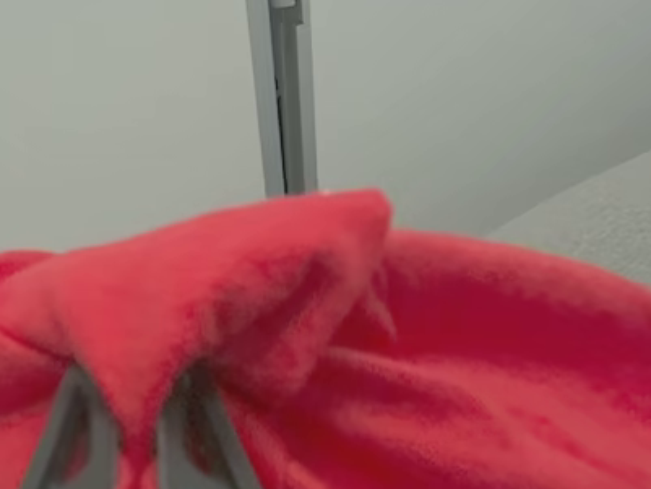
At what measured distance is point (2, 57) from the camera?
61.6 cm

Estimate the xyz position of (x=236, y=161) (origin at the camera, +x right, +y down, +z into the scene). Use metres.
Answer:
(-0.090, -0.083, 0.812)

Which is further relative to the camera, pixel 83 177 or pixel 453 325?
pixel 83 177

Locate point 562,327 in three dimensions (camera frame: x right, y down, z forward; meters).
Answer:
(0.034, 0.013, 0.126)

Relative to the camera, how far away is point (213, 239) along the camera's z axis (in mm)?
100

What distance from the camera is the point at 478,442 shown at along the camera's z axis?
0.347 feet

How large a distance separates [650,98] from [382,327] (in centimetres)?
131.0

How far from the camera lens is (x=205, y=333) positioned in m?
0.091

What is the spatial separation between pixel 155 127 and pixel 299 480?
67.4cm

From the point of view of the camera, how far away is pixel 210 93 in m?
0.768

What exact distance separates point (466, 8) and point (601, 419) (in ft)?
3.001

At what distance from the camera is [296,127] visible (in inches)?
33.93

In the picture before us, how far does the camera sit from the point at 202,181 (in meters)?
0.788

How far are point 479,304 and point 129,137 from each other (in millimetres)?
639

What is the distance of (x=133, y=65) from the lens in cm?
70.2

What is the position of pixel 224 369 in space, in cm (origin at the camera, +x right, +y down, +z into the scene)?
(-1.2, 1.5, 9.6)

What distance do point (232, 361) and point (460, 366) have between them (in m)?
0.038

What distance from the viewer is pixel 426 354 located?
11.7 cm
